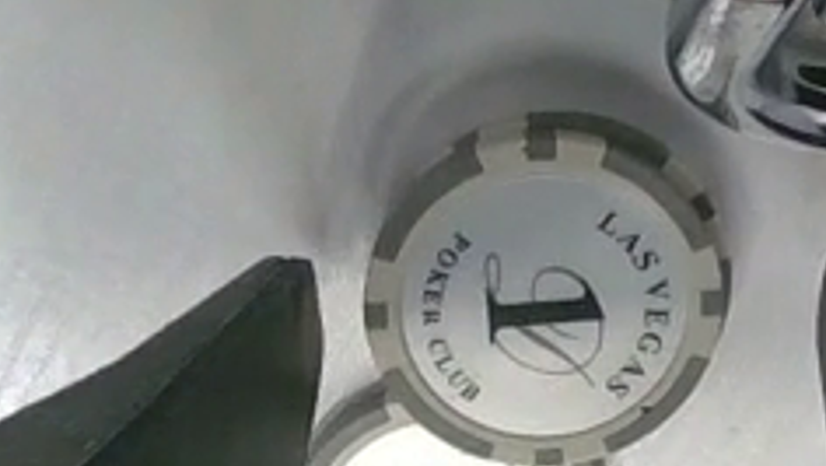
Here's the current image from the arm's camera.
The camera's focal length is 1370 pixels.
Question: Can the hand, opened 3 inches, get around the grey-and-white round poker chip at 547,282? Reply YES or NO.
Answer: YES

Question: Looking at this photo, what's the depth of the grey-and-white round poker chip at 547,282? In inches, please.
Answer: 6.2 inches

